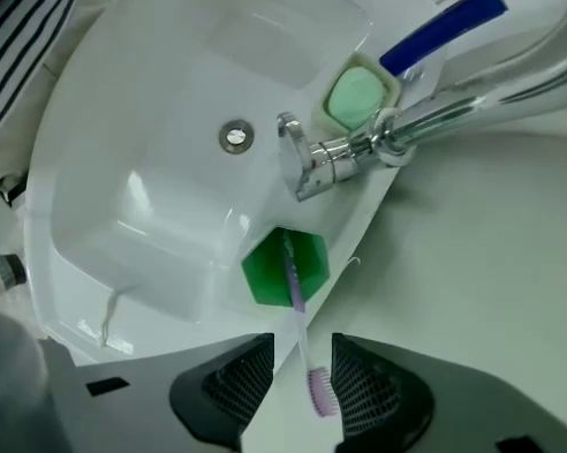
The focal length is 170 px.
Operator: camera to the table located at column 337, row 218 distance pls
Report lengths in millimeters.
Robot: approximately 194 millimeters
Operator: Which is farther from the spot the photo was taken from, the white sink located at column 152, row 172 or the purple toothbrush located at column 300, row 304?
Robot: the white sink
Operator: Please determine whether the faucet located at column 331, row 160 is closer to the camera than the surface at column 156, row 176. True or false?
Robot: true
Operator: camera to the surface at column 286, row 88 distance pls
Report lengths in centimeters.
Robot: approximately 29.9 centimeters
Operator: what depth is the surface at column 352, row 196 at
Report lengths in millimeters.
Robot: approximately 190 millimeters
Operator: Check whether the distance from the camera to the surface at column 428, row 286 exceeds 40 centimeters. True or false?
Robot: false
